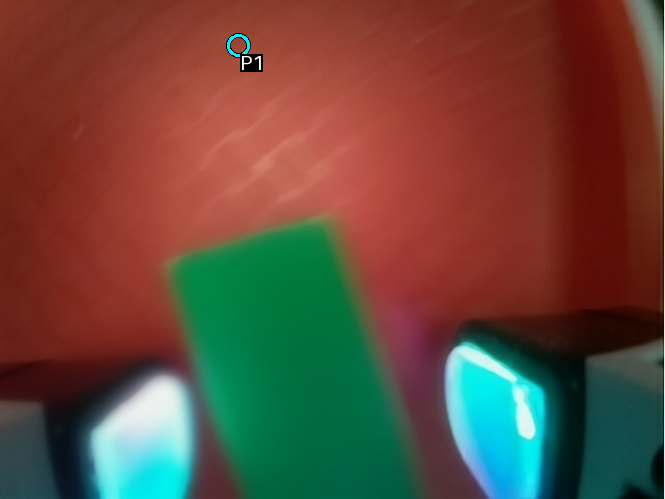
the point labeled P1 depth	80 mm
